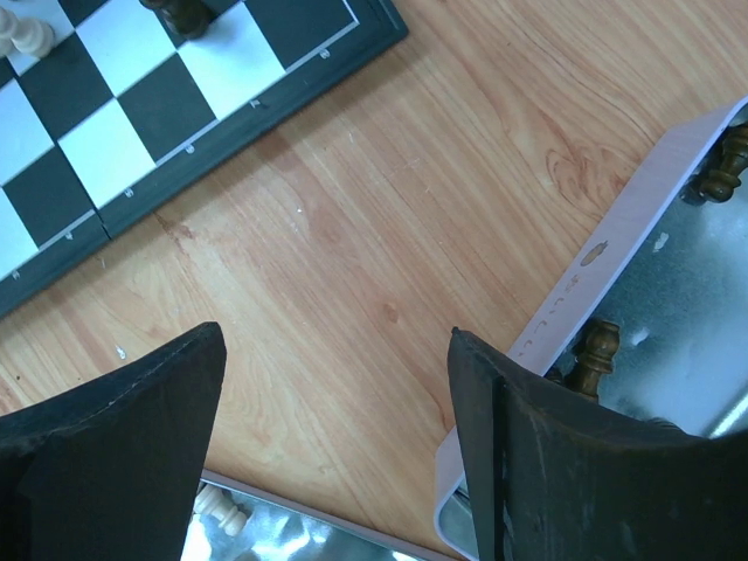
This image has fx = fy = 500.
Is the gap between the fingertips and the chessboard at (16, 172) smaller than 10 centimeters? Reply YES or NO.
NO
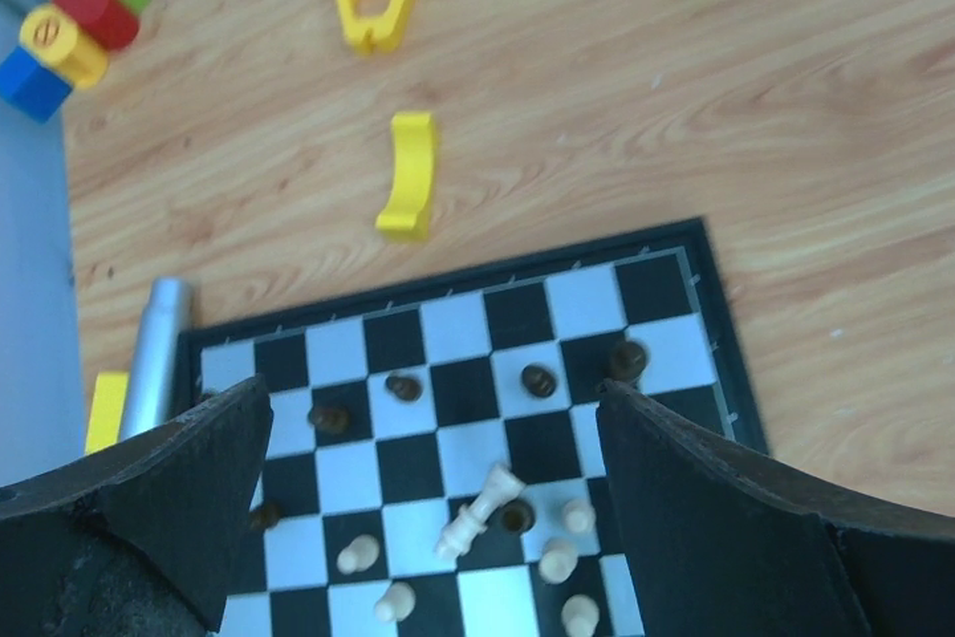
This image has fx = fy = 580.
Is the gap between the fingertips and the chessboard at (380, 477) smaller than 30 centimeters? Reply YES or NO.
YES
